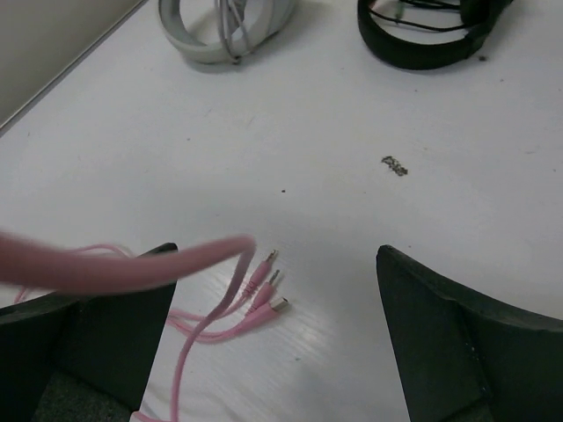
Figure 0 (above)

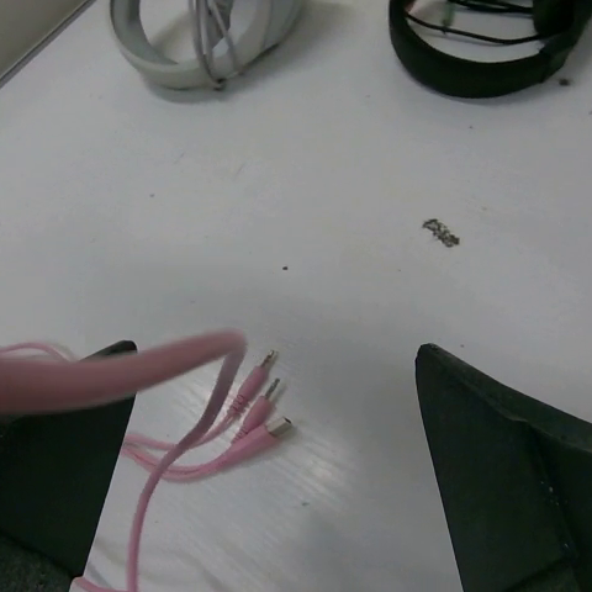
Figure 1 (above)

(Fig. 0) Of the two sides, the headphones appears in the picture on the right.
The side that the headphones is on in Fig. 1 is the right.
